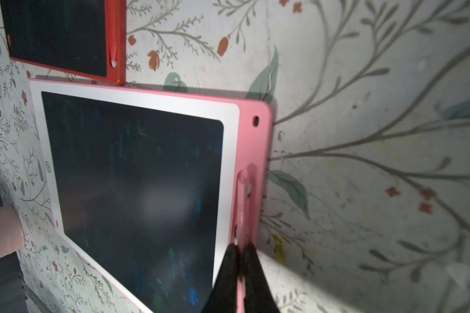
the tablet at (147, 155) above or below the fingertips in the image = above
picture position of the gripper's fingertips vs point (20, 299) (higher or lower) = higher
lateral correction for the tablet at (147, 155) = left
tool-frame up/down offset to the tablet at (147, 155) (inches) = up: 1.2
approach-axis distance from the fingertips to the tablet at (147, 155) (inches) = 1.8
